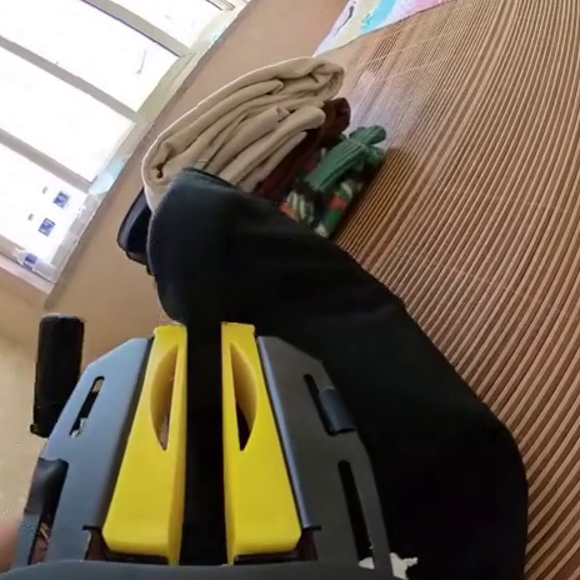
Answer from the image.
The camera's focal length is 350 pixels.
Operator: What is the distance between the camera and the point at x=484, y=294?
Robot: Somewhere near 26.0 cm.
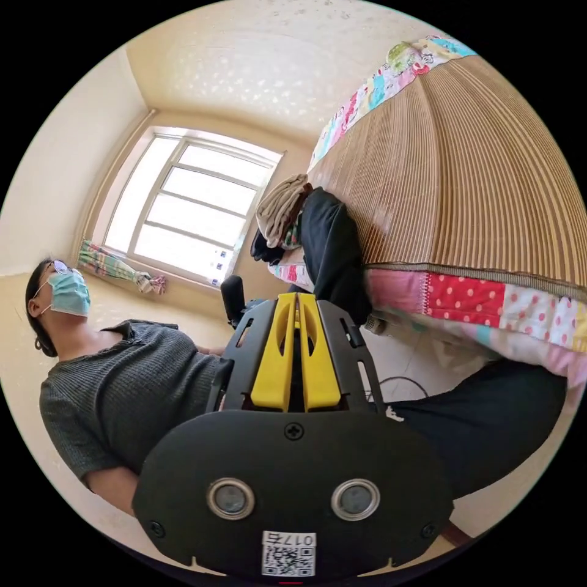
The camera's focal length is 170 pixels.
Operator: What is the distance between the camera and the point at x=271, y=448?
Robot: Somewhere near 3.9 cm.
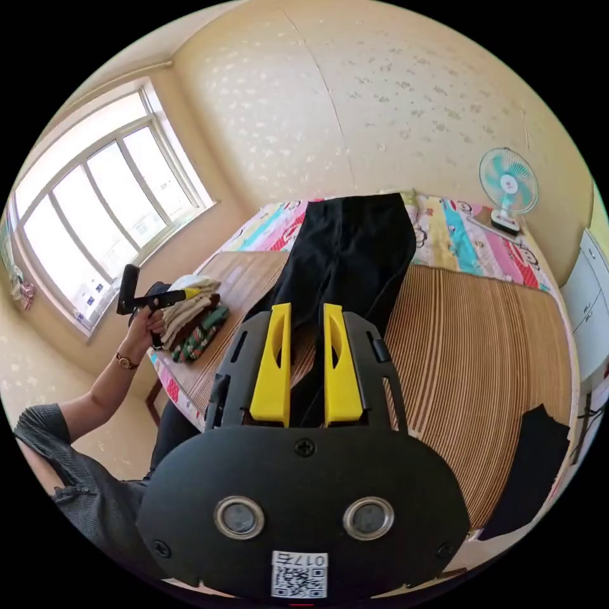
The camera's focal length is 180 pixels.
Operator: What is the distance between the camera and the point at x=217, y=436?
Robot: Somewhere near 4.5 cm.
